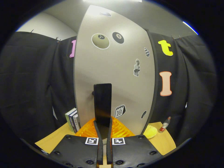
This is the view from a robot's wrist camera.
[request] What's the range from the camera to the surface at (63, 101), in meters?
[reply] about 0.484 m
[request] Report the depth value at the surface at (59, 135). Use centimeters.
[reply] about 19.7 cm
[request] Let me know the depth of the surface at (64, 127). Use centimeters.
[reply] about 27.0 cm
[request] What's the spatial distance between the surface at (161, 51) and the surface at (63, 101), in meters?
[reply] about 0.743 m
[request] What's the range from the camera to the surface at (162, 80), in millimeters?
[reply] about 330 mm
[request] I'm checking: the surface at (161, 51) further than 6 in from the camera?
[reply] yes
